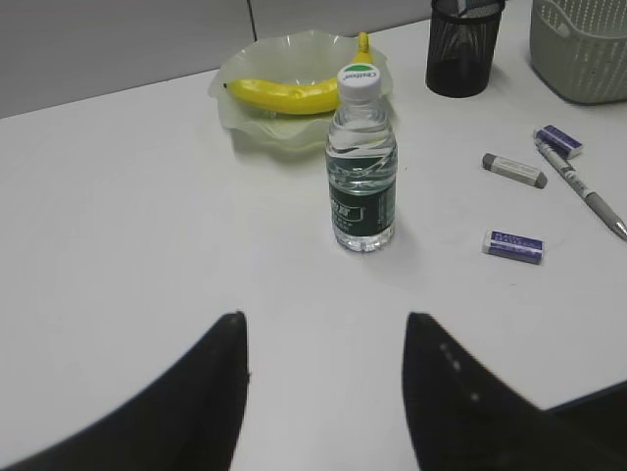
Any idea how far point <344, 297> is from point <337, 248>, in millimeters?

55 millimeters

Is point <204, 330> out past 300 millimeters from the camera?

yes

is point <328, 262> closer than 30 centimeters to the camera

no

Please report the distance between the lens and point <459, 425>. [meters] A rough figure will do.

0.08 meters

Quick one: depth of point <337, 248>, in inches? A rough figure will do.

18 inches

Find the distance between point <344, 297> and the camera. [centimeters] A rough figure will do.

41 centimeters

